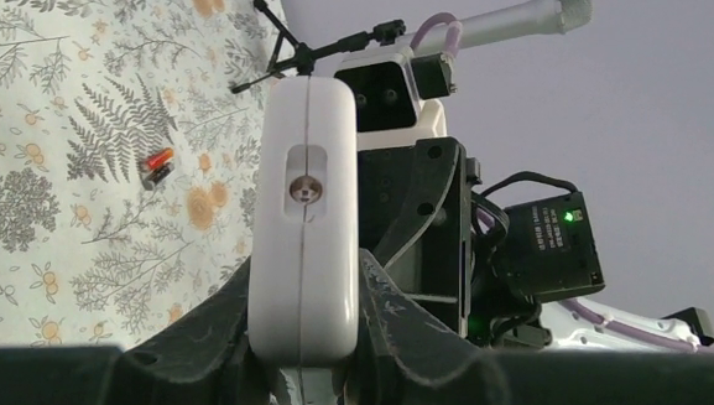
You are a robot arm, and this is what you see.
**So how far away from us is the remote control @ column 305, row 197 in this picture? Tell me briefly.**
About 8.7 centimetres from the camera.

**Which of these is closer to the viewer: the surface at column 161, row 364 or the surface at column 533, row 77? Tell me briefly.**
It's the surface at column 161, row 364.

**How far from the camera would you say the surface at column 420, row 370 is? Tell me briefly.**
Estimated at 6.8 centimetres.

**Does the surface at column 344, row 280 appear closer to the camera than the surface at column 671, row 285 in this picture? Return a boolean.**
true

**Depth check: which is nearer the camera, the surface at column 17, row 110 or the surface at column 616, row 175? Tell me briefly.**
The surface at column 17, row 110 is nearer.

